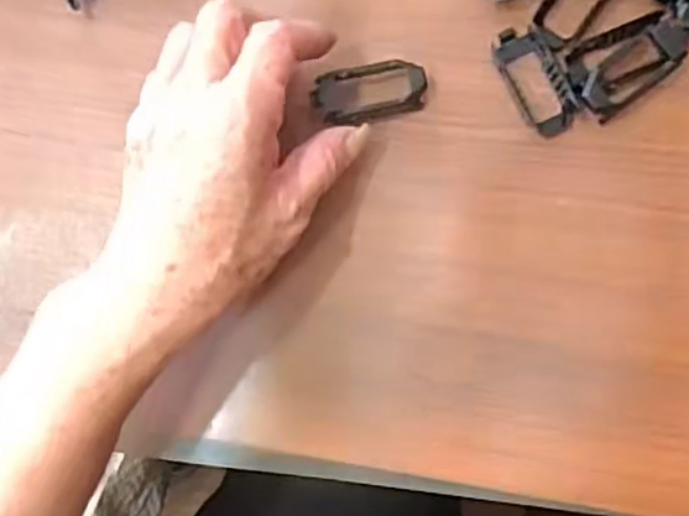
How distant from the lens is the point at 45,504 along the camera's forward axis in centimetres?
27.3

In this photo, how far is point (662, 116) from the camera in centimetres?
34.7

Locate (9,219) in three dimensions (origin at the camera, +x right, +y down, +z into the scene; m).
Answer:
(-0.160, -0.018, 0.378)

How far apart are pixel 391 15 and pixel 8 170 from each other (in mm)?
196

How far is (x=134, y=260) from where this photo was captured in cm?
28.7

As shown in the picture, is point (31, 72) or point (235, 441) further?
point (31, 72)

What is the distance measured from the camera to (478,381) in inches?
13.28

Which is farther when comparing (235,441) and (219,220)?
(235,441)

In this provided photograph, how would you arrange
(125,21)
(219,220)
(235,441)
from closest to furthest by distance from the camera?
(219,220) < (235,441) < (125,21)

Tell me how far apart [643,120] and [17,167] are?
29.0 centimetres

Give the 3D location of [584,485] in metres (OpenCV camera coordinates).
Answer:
(0.101, 0.095, 0.329)

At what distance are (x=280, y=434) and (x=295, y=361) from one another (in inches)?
1.26

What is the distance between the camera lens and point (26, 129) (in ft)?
1.243

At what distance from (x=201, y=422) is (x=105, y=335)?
0.081 meters

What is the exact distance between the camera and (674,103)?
34.8 cm

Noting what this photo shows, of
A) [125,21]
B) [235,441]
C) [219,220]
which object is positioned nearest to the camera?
[219,220]

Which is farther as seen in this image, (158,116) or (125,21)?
(125,21)

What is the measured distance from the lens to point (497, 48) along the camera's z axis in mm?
351

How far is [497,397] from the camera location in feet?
1.103

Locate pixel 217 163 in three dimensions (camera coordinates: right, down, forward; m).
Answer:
(-0.046, -0.034, 0.286)

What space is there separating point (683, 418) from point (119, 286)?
0.236 m

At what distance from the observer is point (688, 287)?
0.340 m

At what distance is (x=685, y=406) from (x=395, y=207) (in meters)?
0.150
